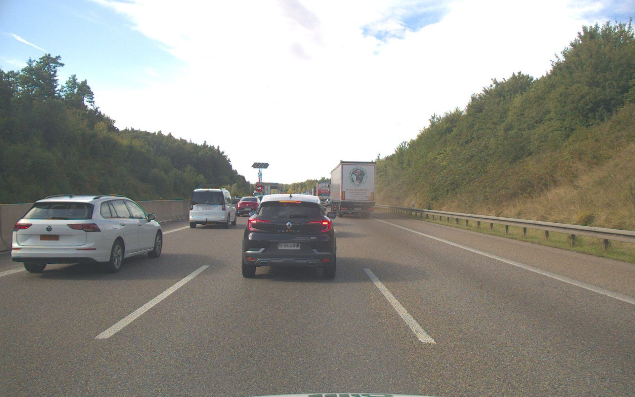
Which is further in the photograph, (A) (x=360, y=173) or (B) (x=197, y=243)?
(A) (x=360, y=173)

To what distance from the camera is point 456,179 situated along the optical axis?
49034 mm

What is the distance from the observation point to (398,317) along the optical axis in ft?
22.5

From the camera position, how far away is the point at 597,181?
27.2m

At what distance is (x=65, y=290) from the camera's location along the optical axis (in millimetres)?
8629

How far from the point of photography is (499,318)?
22.2ft

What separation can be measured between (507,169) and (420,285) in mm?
33644

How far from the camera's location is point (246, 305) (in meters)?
7.58

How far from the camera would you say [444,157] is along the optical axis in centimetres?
6727

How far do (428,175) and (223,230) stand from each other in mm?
44090

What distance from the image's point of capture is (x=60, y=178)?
2775 inches

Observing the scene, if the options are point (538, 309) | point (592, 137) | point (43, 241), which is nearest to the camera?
point (538, 309)

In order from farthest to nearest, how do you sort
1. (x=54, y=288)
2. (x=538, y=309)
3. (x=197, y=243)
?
(x=197, y=243)
(x=54, y=288)
(x=538, y=309)

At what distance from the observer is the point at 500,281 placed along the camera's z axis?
10091mm

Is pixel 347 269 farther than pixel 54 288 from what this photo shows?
Yes

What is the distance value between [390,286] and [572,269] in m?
4.99

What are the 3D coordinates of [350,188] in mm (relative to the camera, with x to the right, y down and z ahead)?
(1996, -500, 38673)

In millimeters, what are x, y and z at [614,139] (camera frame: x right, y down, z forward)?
(17269, -3136, 31536)

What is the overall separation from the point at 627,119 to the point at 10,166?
55.7m

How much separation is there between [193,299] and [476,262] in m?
7.36

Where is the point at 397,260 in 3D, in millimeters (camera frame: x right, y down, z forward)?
(1878, 1553, 13421)

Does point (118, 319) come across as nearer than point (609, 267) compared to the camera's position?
Yes

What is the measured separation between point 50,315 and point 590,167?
29936 mm
